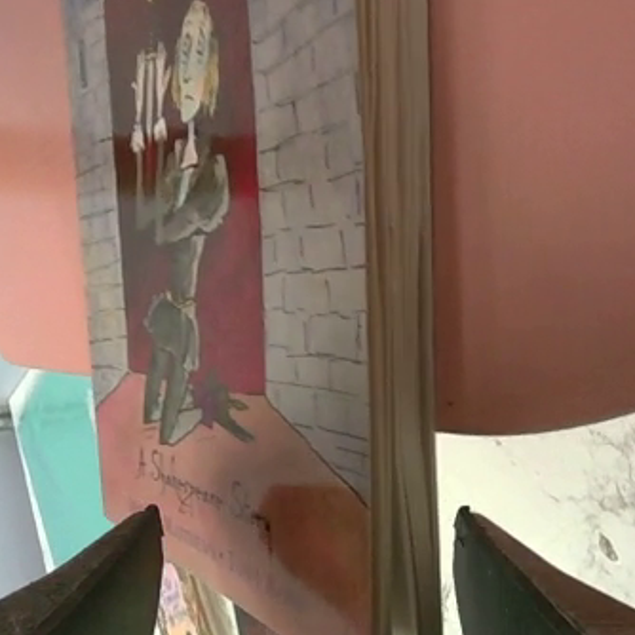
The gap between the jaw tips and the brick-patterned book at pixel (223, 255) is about two inches.
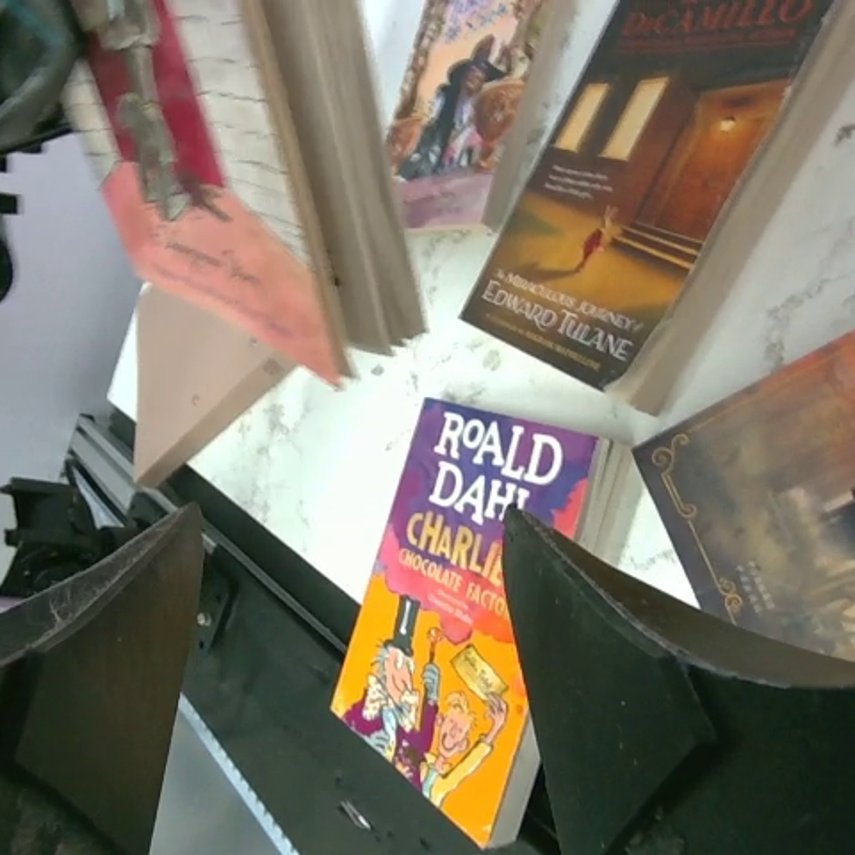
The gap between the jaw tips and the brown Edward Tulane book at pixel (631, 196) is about ten inches.
